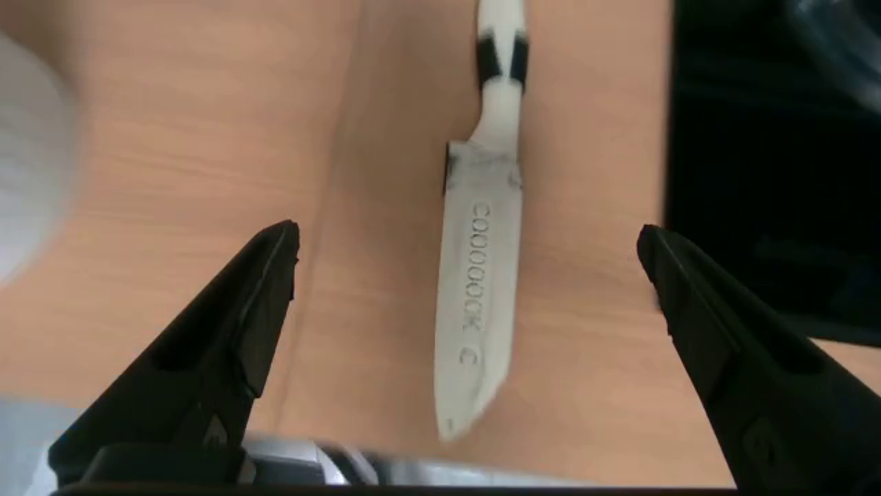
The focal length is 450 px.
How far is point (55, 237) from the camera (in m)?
0.26
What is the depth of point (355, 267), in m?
0.27
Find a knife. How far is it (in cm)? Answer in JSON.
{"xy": [482, 188], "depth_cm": 26.5}
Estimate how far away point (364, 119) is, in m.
0.29
